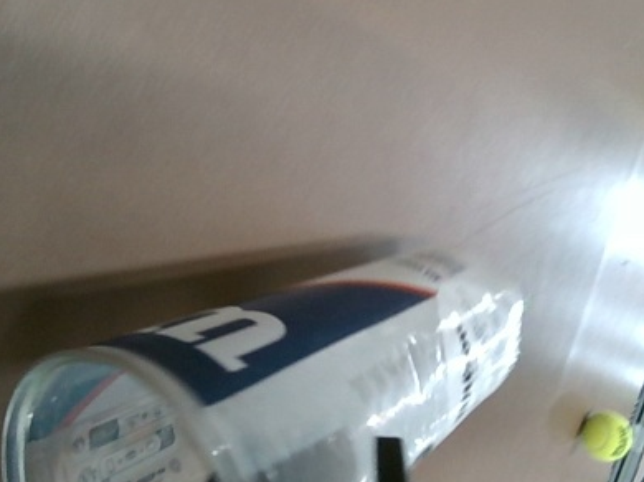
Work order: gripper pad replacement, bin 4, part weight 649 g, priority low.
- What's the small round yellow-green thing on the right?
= It looks like a tennis ball.
- At what distance from the camera does the spot at pixel (250, 119) appear (millimeters)?
= 214
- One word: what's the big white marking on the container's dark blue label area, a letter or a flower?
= Letter
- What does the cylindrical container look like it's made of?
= It looks like clear plastic with a printed label.
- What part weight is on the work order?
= The work order lists a part weight of 649 g.
